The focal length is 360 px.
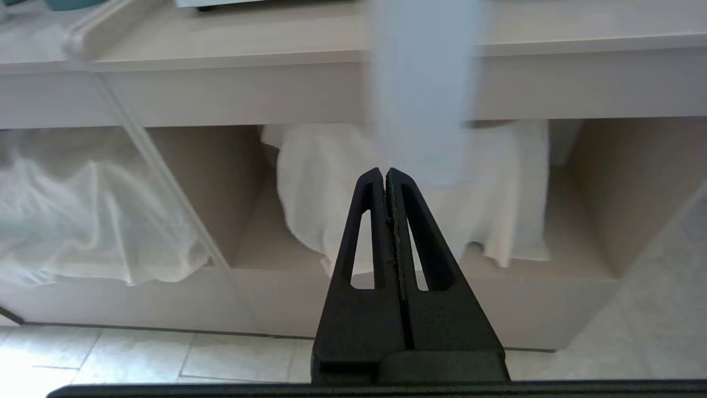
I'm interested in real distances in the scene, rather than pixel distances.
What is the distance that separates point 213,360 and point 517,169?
3.265ft

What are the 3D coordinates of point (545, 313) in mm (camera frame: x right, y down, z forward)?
(453, 273, 861)

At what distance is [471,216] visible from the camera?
722mm

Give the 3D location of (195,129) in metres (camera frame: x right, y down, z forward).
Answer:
(-0.298, -0.129, 0.674)

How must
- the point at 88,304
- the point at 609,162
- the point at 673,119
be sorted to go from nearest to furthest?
the point at 673,119, the point at 609,162, the point at 88,304

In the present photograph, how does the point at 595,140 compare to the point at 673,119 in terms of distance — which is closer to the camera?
the point at 673,119

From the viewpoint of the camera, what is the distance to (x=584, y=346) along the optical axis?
1.050 metres

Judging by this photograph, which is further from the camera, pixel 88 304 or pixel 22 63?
pixel 88 304

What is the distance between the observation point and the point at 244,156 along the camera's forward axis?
88.5cm

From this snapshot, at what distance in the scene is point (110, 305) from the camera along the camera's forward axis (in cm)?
102.9

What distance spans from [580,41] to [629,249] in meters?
0.511

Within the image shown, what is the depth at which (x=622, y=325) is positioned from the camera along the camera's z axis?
107.6 cm

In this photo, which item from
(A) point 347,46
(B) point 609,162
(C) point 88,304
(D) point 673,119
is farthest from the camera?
(C) point 88,304

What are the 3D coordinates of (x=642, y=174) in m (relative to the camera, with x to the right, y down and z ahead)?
(0.529, -0.045, 0.665)

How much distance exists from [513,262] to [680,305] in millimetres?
749

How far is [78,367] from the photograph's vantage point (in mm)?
1108

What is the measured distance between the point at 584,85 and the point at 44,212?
3.623 ft

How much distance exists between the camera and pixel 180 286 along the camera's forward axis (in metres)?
0.899

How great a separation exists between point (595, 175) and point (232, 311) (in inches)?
37.99

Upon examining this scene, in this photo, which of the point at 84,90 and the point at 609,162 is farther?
the point at 609,162

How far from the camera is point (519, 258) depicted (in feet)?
2.522

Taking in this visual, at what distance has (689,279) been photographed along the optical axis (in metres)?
1.143

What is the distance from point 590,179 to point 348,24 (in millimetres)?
697
